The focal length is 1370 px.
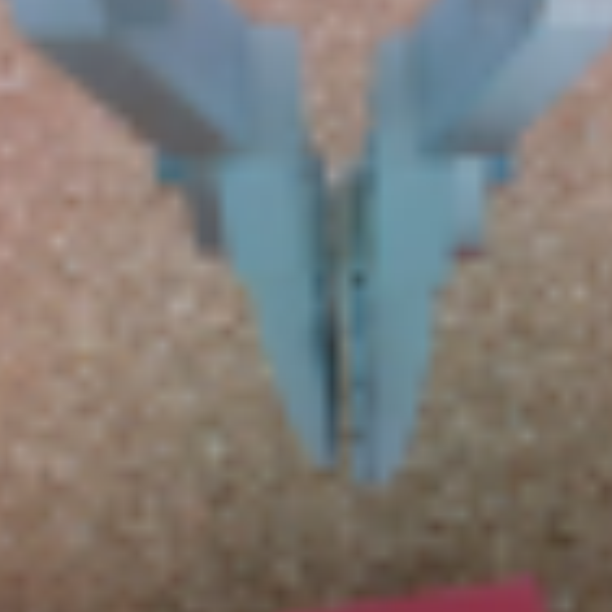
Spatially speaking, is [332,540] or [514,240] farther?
[514,240]

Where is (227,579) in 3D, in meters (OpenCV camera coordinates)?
(-0.013, 0.044, 0.219)

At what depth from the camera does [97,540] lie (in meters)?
0.227

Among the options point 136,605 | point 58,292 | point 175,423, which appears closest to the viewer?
point 136,605

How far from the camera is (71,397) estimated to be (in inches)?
9.71

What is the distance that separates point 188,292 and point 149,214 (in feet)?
0.074

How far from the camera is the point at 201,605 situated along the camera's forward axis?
0.217 metres

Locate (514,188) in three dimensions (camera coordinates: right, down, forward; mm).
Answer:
(40, -23, 264)

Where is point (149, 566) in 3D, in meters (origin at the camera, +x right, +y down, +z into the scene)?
(-0.025, 0.042, 0.223)

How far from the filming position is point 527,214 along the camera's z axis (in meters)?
0.260

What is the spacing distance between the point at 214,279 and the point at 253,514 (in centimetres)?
5.3

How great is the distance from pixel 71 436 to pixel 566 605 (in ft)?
0.297

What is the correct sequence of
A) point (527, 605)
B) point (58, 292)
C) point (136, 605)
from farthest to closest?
1. point (58, 292)
2. point (136, 605)
3. point (527, 605)

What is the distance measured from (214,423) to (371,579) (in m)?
0.042

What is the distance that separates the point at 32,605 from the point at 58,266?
72 mm

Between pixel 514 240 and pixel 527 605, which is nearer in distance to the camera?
pixel 527 605

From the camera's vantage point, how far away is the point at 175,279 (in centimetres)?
26.1

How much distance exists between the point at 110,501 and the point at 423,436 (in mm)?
54

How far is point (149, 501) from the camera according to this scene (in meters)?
0.230

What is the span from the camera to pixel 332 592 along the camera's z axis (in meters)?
0.215

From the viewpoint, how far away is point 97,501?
232mm

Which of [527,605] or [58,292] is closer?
[527,605]

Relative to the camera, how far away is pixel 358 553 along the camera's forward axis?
219 millimetres
